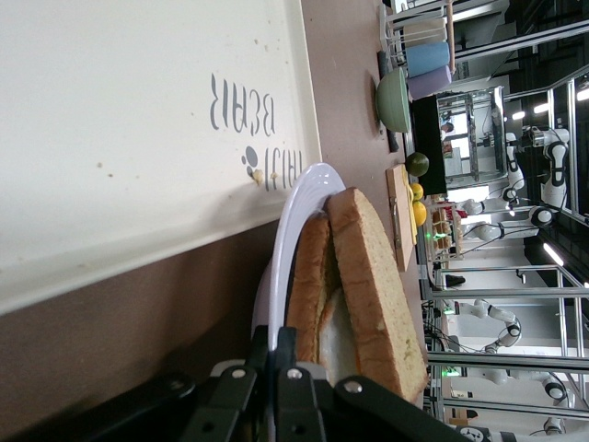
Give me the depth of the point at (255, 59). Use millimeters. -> 240 mm
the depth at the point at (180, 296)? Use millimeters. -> 154 mm
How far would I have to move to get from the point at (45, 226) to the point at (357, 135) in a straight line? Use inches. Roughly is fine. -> 19 in
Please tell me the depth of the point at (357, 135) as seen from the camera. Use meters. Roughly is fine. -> 0.54 m
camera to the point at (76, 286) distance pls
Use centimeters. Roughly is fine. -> 10 cm
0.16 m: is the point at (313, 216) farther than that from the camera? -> Yes
